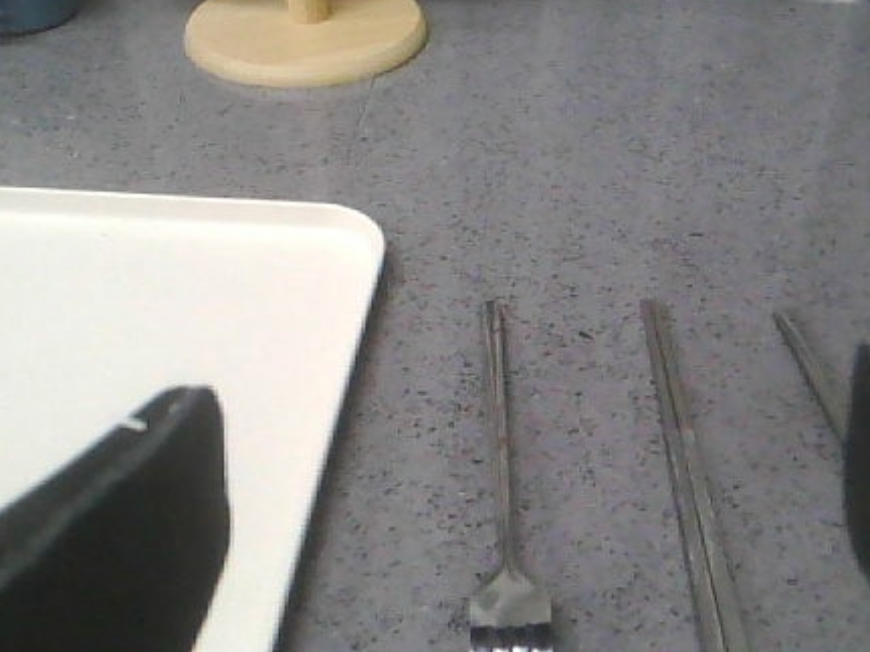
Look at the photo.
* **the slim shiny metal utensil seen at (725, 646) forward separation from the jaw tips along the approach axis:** 13 cm.
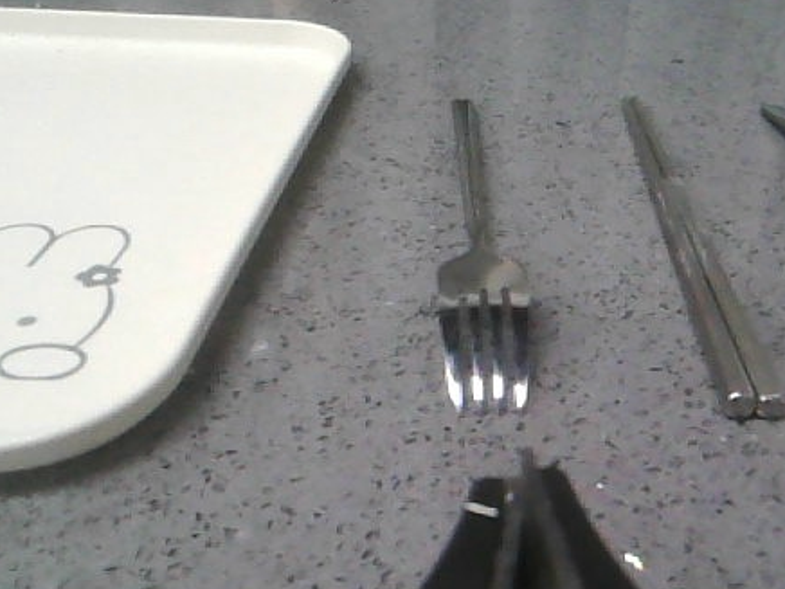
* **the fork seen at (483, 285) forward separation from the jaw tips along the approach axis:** 12 cm.
